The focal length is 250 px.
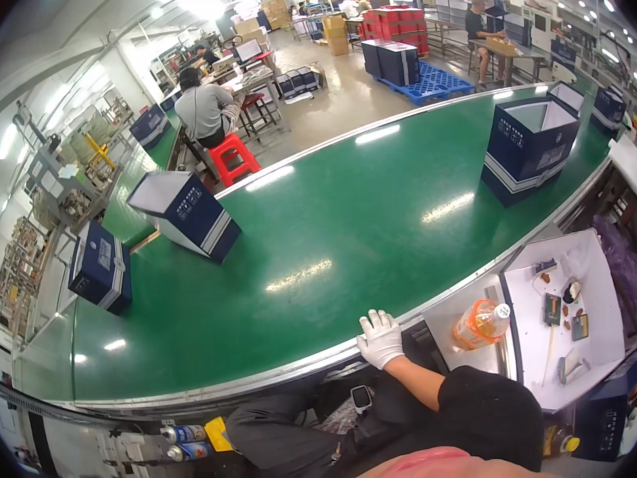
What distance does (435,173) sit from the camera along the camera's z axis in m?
0.807

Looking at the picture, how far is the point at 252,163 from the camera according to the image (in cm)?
215.3

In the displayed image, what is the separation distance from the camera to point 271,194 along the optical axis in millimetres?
969

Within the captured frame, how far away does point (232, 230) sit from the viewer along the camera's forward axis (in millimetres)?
863

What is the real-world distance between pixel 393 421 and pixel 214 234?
2.527 feet

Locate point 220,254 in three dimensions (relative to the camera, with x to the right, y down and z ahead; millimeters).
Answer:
(-358, 55, 847)

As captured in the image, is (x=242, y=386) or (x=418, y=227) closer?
(x=242, y=386)

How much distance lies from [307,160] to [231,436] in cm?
105.4

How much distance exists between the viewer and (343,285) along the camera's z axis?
0.695 meters

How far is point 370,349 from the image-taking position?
54.4 centimetres

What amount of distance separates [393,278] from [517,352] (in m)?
0.421

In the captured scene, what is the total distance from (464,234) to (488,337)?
386mm

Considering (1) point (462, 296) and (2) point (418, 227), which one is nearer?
(1) point (462, 296)

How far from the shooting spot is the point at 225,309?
77.8 centimetres

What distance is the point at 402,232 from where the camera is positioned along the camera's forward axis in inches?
28.46

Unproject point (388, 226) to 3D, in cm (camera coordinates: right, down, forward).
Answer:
(21.7, -3.8, 73.9)

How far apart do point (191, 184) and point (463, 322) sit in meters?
0.809

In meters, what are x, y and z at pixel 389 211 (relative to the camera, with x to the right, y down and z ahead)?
(0.228, -0.089, 0.766)

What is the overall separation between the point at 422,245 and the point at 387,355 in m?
0.342

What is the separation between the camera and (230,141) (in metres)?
1.916
